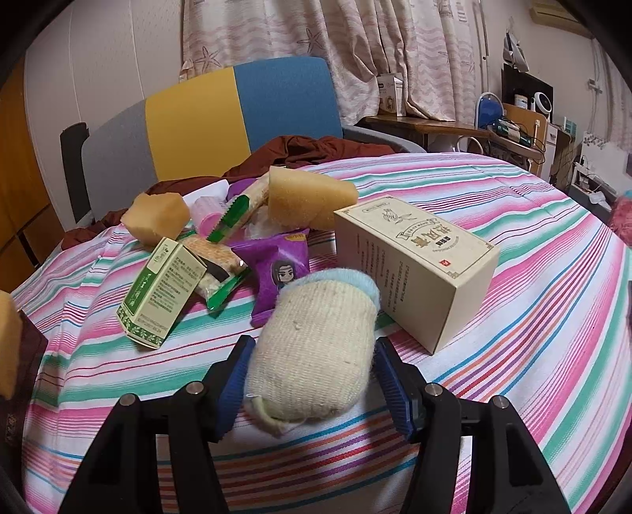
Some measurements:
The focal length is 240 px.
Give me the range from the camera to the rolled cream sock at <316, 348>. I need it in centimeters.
Approx. 9.0 cm.
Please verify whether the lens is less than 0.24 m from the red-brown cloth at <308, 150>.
No.
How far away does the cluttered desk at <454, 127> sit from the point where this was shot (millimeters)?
Approx. 743 mm.
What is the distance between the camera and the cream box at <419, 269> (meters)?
Approx. 0.110 m.
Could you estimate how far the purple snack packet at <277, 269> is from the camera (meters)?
Approx. 0.145 m.
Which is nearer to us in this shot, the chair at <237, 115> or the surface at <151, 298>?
The surface at <151, 298>.
